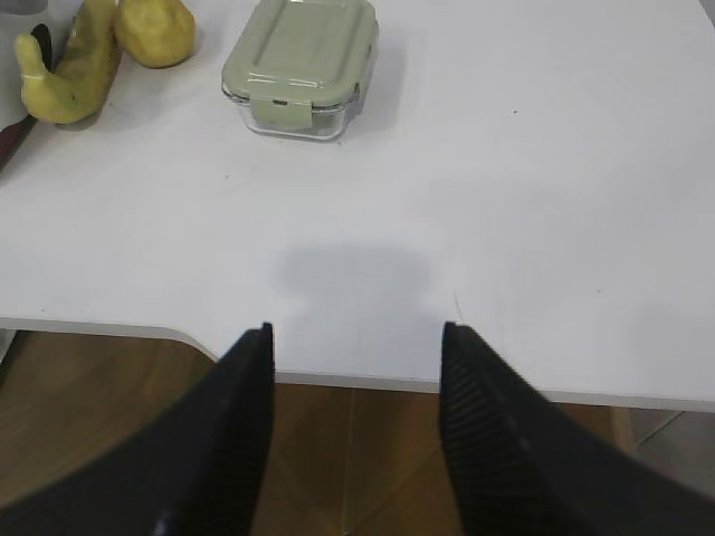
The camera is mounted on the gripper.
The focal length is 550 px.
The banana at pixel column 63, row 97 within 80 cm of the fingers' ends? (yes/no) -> yes
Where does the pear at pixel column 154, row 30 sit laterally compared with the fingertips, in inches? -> left 6.3 in
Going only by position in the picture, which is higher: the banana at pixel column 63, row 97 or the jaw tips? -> the banana at pixel column 63, row 97
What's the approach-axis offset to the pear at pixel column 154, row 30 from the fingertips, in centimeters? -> 39.9 cm
